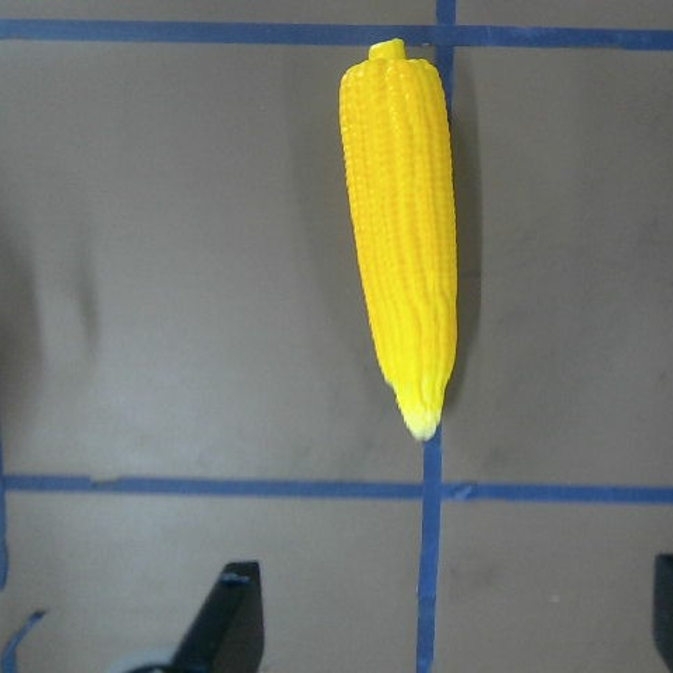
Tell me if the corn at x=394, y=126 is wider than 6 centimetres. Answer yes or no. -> no
